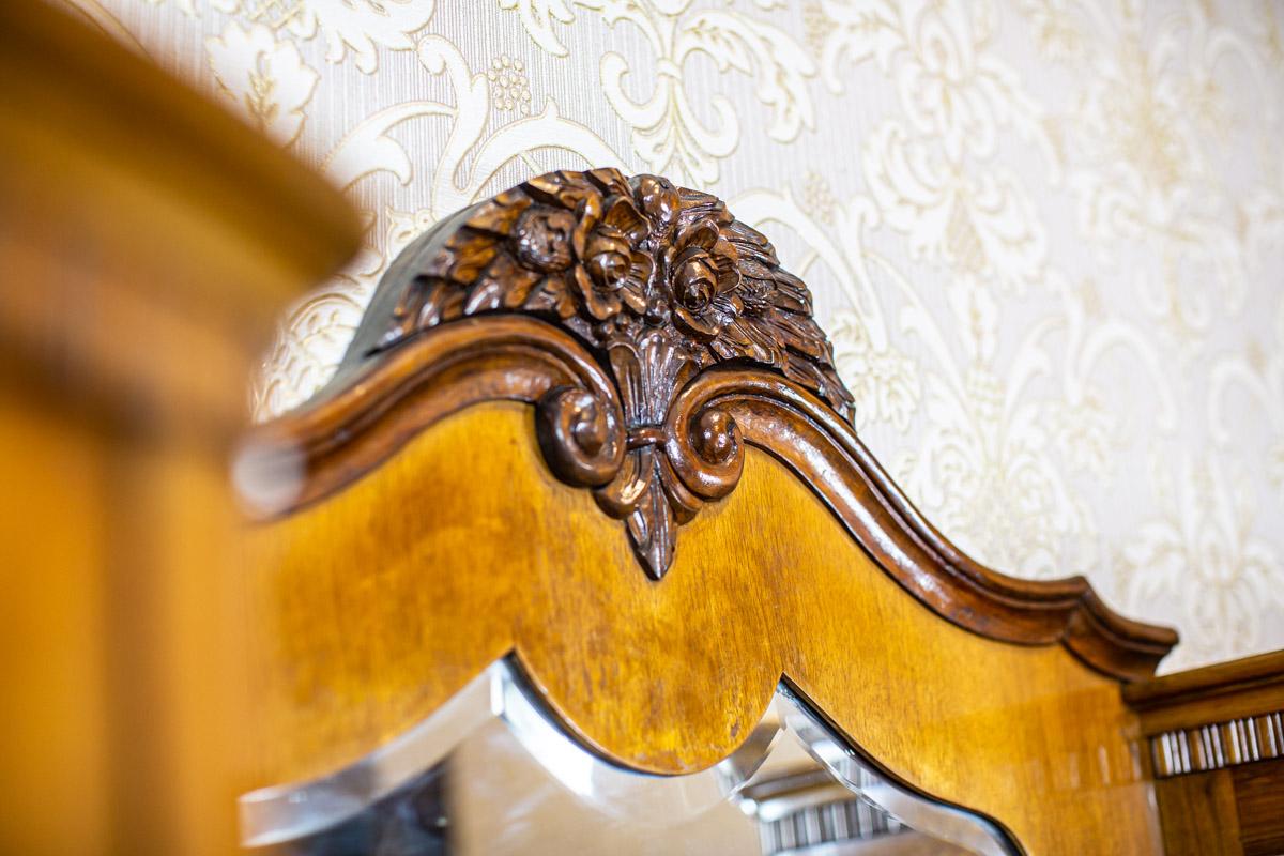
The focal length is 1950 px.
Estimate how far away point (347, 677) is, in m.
0.929
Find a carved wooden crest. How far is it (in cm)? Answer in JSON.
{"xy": [630, 320], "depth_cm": 109.4}
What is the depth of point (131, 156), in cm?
78.6
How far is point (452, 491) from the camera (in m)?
1.000
